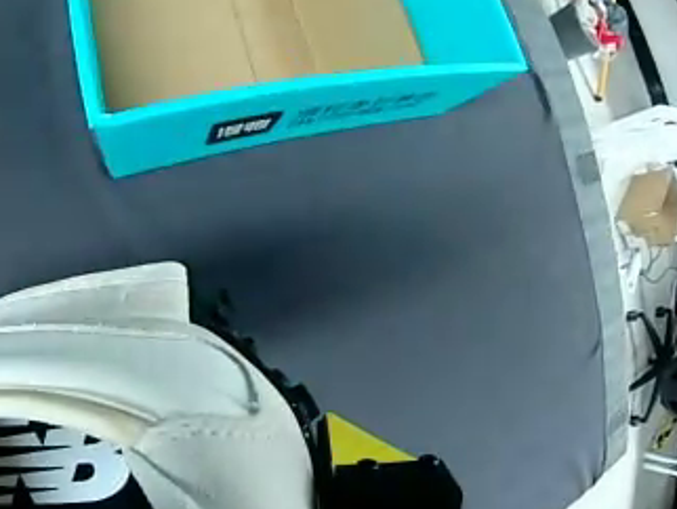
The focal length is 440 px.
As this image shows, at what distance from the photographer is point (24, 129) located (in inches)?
12.25

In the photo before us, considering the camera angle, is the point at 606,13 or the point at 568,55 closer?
the point at 606,13

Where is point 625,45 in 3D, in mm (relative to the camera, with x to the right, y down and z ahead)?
(1820, -1282, 2102)

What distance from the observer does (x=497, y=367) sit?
1.688 feet

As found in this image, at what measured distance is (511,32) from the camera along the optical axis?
36.3cm

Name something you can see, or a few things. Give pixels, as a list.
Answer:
- empty box [308,116]
- heel collar [120,434]

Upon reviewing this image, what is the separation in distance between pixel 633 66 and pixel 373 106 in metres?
2.73

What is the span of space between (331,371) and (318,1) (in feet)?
1.29

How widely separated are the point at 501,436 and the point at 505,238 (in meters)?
0.26

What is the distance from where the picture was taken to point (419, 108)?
0.43 metres

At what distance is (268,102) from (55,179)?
0.679ft

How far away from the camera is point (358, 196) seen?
442mm

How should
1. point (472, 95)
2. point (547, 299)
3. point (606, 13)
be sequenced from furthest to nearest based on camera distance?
point (606, 13) > point (547, 299) > point (472, 95)

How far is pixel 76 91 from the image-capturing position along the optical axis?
33.1 cm

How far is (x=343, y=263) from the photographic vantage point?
433mm

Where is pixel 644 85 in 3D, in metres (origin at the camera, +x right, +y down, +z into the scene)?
(1.965, -1.054, 2.160)

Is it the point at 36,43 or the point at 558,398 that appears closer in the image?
the point at 36,43

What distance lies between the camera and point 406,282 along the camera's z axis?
0.46 meters
